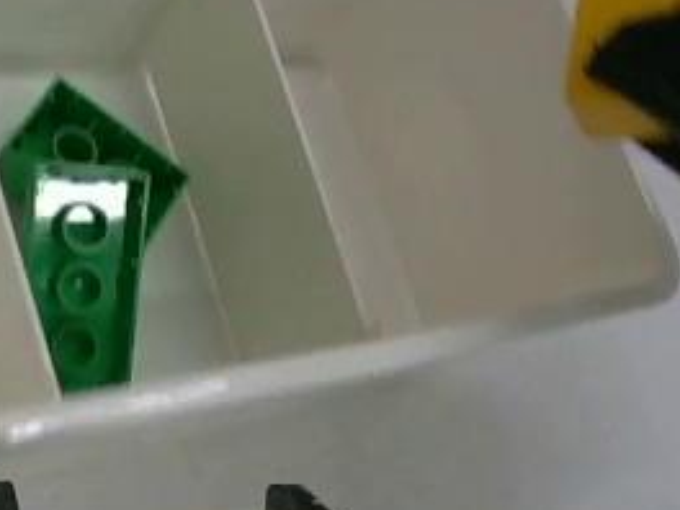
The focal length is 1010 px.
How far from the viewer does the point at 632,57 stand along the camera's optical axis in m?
0.22

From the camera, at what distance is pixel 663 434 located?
0.41 metres

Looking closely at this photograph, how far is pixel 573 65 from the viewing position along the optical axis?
234 mm

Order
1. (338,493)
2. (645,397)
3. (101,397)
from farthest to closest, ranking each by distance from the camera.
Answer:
(645,397), (338,493), (101,397)

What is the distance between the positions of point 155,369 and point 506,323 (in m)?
0.10

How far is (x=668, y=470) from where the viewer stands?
404mm

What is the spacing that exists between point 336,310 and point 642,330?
20.3 cm

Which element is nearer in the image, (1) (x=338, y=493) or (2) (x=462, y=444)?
(1) (x=338, y=493)

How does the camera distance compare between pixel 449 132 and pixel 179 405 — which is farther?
pixel 449 132

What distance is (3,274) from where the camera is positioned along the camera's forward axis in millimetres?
217

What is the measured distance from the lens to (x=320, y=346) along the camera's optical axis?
10.74 inches

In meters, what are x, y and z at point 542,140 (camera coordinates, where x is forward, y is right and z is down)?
(0.317, 0.058, -0.033)

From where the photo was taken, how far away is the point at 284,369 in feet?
0.68

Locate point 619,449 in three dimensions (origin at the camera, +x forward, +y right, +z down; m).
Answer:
(0.393, 0.105, 0.074)

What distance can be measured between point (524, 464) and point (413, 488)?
0.167 ft

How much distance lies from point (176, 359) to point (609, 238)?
0.423 ft

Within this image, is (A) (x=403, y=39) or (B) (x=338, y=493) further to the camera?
(A) (x=403, y=39)

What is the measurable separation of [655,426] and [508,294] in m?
0.12

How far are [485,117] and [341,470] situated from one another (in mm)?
119

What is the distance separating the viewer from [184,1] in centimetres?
30.7

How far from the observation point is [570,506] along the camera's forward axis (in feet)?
1.21

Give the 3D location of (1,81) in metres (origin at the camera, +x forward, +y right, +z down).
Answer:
(0.303, -0.102, -0.053)

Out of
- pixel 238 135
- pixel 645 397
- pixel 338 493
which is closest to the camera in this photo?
pixel 238 135
